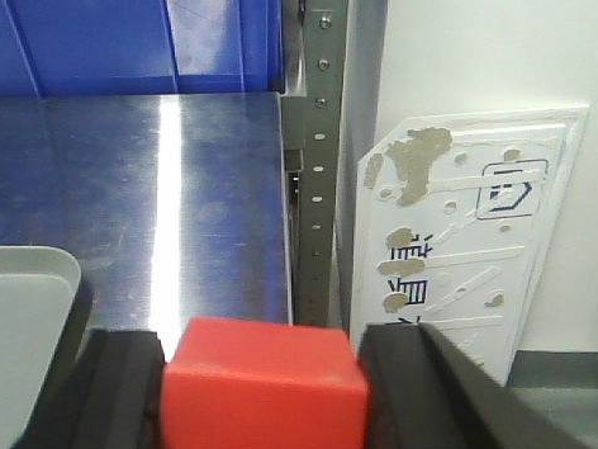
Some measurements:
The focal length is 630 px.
If I drew a straight line from the bench at (110, 170) to the small matte red cube at (262, 379), how long would it be? Answer in cm. Digits only.
Answer: 43.6
Taking the point at (122, 226) as the reference, how far behind it is the point at (246, 124) in depth? Answer in cm. Digits only.
Answer: 10.9
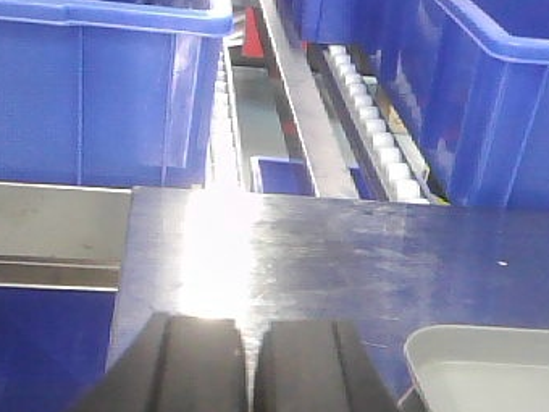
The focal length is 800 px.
If I drew a straight line from the shelf at (286, 91) to the steel tabletop at (380, 257), how long would it be? Answer in cm. Digits only.
Answer: 35.2
Taking the steel tabletop at (380, 257) as the reference, how far behind it is the shelf at (286, 91) in depth? Answer in cm. Digits only.
Answer: 30.8
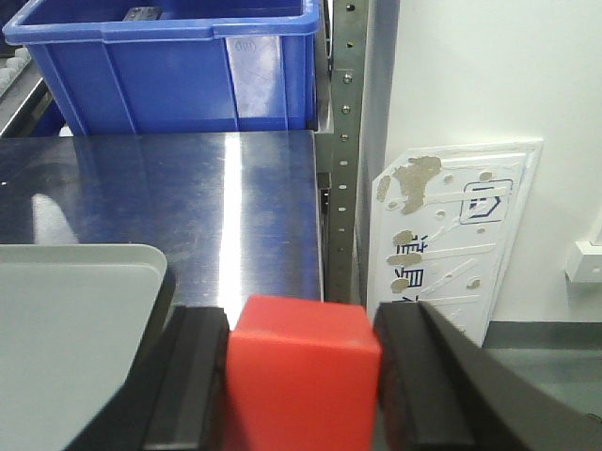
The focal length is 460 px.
If I drew a straight line from the white panel at (451, 236) to the perforated metal post at (343, 141), how long would it be? Answer in cm. Digits only.
Answer: 36.2
